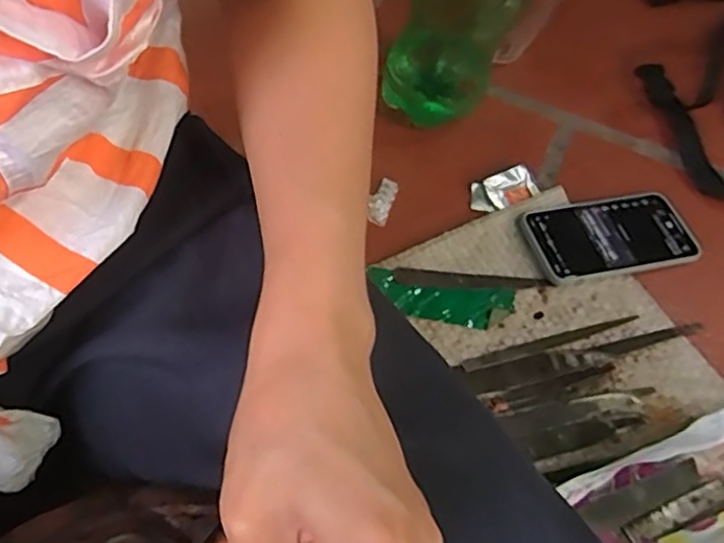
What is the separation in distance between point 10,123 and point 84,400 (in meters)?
0.165

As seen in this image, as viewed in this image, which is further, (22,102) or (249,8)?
(249,8)

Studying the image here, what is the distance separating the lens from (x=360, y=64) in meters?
0.294

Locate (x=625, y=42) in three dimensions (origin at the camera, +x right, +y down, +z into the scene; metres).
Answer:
(0.299, -0.270, 0.800)

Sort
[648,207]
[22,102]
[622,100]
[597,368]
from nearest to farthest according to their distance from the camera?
[22,102] → [597,368] → [648,207] → [622,100]

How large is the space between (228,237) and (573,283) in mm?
388

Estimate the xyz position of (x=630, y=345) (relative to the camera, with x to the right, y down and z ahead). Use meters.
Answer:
(0.224, 0.062, 0.602)

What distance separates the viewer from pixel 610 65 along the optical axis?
781mm

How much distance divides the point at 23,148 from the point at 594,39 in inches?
29.98

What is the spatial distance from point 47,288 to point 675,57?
753 millimetres

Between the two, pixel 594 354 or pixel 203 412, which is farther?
pixel 594 354

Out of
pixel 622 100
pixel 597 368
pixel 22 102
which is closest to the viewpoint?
pixel 22 102

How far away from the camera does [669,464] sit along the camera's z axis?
21.72 inches

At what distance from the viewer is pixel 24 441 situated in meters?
0.289

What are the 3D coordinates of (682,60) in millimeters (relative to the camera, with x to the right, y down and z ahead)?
(347, -238, 773)

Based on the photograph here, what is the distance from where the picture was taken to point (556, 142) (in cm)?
71.0

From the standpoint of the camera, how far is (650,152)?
72.3 centimetres

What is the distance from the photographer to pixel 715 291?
2.251 feet

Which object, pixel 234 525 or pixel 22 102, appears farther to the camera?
pixel 234 525

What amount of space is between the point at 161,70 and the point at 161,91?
1.1cm

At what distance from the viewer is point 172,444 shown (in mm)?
287

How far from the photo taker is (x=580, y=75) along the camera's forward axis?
2.547 ft

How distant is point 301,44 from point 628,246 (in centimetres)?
45.8
